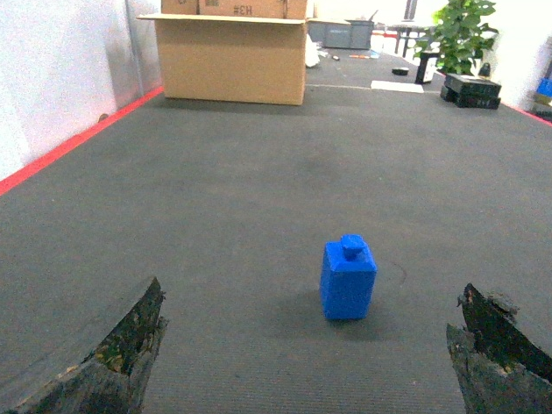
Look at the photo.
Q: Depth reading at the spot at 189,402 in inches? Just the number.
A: 12
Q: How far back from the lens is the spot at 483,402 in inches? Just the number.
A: 3
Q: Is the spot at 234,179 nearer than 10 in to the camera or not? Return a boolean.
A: False
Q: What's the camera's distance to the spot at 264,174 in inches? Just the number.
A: 27
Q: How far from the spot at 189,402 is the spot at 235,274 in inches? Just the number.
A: 6
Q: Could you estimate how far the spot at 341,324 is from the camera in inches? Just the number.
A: 15
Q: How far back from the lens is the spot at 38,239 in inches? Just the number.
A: 19
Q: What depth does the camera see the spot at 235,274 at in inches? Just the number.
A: 17
